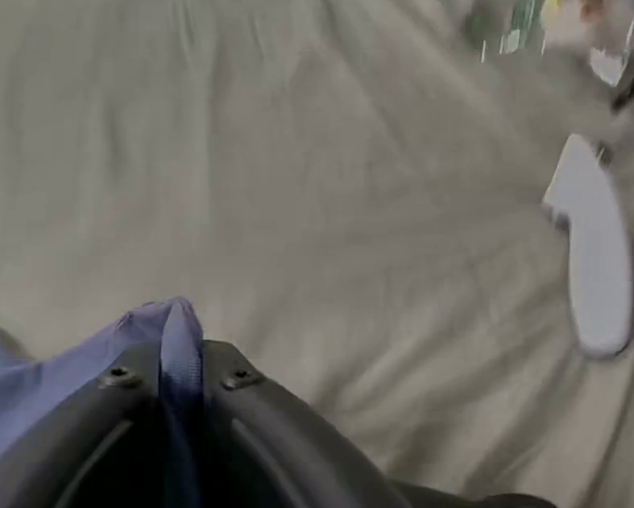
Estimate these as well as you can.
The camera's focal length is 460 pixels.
590 millimetres: is the spot at (396,60) farther than that from the camera?
=> No.
Would the spot at (213,228) be more than 600 millimetres from the camera in this shot?
=> No.
Would you say the spot at (353,34) sits under 600 millimetres away from the camera?
=> Yes.
Please tell me the depth of the spot at (412,375) as seen from the camera. Use millimetres.
=> 232
